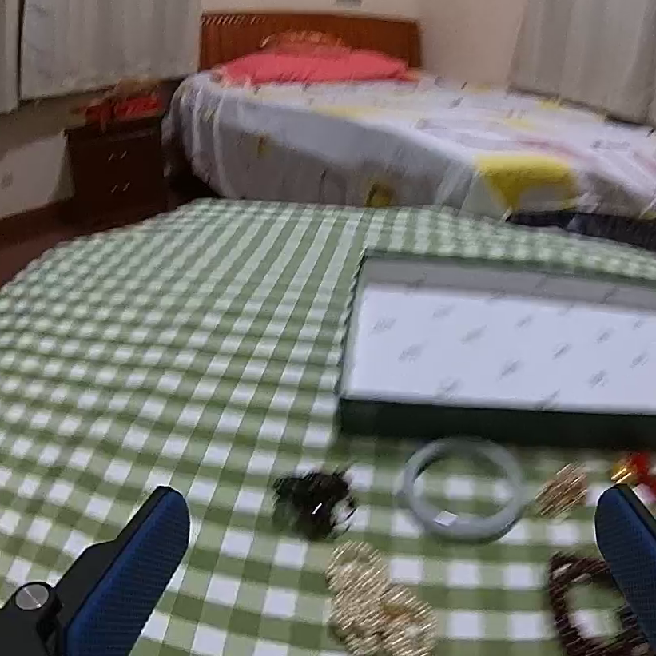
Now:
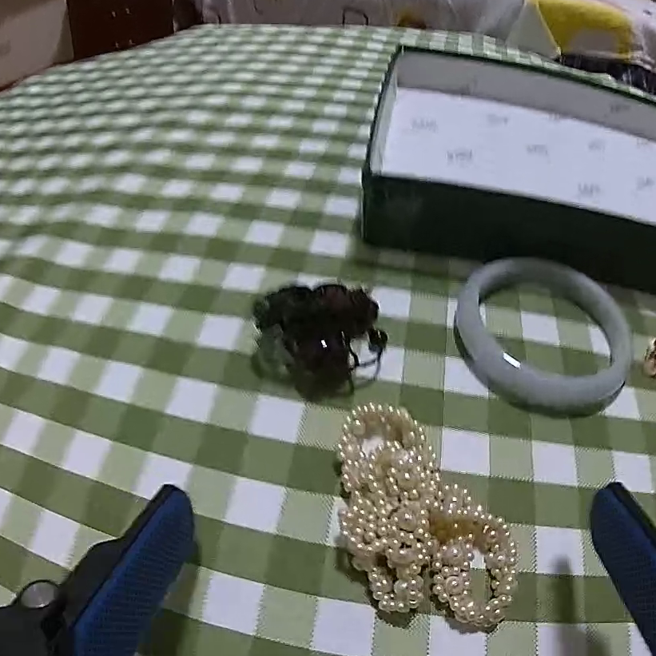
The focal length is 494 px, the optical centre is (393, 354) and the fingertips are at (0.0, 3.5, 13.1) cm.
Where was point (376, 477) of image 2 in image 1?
[350, 583]
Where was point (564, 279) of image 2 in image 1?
[482, 450]
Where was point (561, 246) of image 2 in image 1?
[481, 427]
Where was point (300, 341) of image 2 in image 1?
[303, 505]
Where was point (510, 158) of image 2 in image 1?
[449, 351]
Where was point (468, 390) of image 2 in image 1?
[408, 531]
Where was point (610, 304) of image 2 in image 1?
[513, 465]
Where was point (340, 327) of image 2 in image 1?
[326, 497]
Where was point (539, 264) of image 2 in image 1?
[465, 441]
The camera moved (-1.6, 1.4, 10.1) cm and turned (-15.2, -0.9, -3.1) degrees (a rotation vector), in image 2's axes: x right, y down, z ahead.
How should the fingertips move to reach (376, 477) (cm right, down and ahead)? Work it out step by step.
Same point in image 1: (350, 583)
Lens distortion: too large to triangulate
Depth by eye ≈ 12.9 cm
Right of the camera = (x - centre x) * depth / focal length = (376 - 393) * 12.9 / 494 = -0.4 cm
Down from the camera = (y - centre y) * depth / focal length = (477 - 354) * 12.9 / 494 = 3.2 cm
From the fingertips = (right, down, depth) - fingertips = (-0.4, 3.2, 12.9) - (0.0, 3.5, 13.1) = (-0.4, -0.3, -0.2) cm
Would the fingertips close on that exact spot? yes
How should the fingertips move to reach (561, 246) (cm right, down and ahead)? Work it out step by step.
Same point in image 1: (481, 427)
Lens distortion: too large to triangulate
Depth by eye ≈ 19.0 cm
Right of the camera ≈ 6.8 cm
Down from the camera ≈ -4.4 cm
From the fingertips = (right, down, depth) - fingertips = (6.8, -4.4, 19.0) - (0.0, 3.5, 13.1) = (6.8, -7.9, 5.9) cm
Would the fingertips close on that exact spot? no
